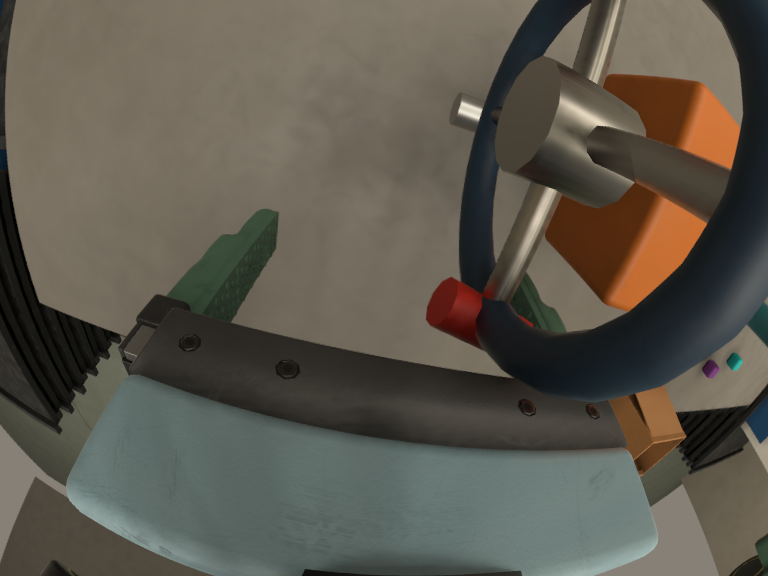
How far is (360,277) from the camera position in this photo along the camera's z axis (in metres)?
0.313

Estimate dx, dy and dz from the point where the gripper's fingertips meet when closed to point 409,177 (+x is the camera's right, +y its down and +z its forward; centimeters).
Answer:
(1.6, -7.6, 11.0)

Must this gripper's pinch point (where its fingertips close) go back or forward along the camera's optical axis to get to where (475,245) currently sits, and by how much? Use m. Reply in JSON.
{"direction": "back", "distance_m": 0.054}

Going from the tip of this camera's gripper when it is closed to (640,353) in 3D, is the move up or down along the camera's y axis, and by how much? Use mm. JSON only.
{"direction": "down", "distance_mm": 23}

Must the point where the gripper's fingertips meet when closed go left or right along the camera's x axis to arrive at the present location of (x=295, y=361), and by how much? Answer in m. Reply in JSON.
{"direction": "left", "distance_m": 0.022}

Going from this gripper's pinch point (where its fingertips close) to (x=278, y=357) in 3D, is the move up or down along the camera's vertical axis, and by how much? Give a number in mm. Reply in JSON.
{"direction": "down", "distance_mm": 28}

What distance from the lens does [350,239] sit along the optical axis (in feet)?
0.957

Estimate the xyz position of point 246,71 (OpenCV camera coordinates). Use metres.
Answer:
(-0.109, -0.172, 0.207)

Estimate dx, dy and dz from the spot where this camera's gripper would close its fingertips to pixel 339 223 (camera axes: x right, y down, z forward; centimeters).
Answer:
(-4.4, -4.1, 13.1)

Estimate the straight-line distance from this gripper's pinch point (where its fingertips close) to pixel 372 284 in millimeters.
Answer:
167

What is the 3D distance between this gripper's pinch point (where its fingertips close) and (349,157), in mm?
139

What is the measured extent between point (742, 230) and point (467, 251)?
0.264 feet

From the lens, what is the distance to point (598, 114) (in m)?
0.047

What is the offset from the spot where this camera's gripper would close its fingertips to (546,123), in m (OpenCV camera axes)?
(0.024, -0.015, -0.102)

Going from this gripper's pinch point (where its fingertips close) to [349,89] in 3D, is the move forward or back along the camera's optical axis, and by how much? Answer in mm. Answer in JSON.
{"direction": "forward", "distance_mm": 69}

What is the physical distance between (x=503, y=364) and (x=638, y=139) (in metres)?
0.050

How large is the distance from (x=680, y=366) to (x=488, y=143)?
3.75 inches

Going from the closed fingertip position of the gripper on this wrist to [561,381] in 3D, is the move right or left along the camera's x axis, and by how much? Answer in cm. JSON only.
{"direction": "right", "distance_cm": 2.3}

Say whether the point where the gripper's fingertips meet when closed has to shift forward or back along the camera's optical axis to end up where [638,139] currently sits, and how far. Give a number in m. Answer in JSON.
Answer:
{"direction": "back", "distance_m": 0.115}

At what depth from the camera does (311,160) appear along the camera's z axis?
25.2 centimetres
